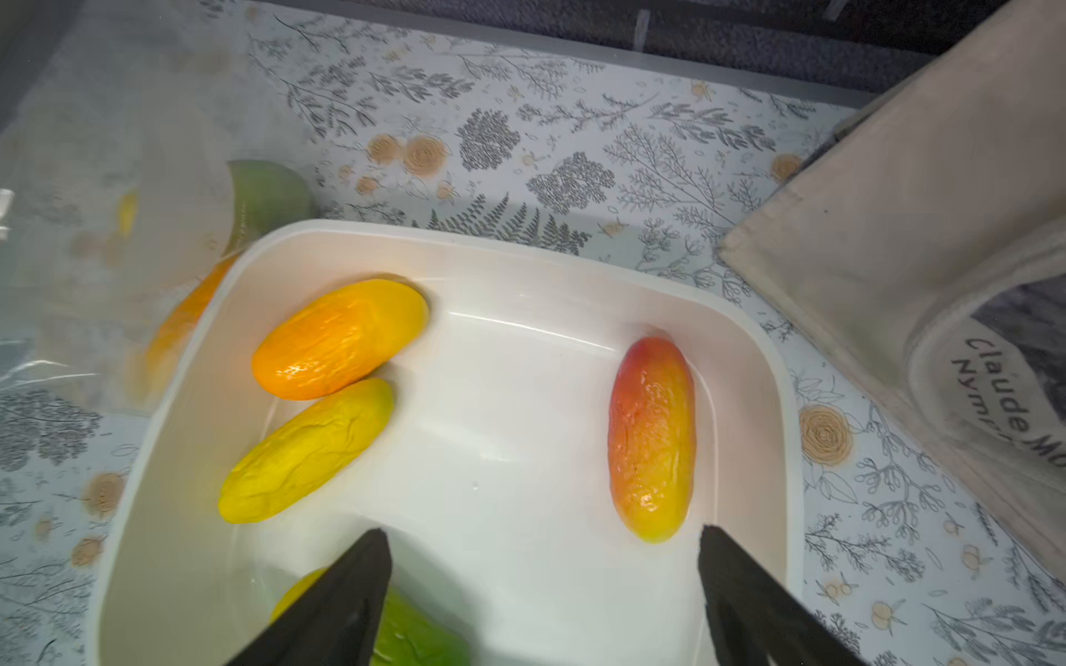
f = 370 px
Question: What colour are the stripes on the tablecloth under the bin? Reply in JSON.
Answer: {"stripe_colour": null, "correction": "The tablecloth has a plant and flower pattern, not stripes."}

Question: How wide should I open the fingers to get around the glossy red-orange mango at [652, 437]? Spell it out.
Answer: Five centimetres.

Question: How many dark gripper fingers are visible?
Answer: Two fingers

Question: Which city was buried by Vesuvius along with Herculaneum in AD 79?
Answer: Pompeii was buried by the eruption of Vesuvius in AD 79.

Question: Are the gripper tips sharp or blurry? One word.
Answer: Blurry

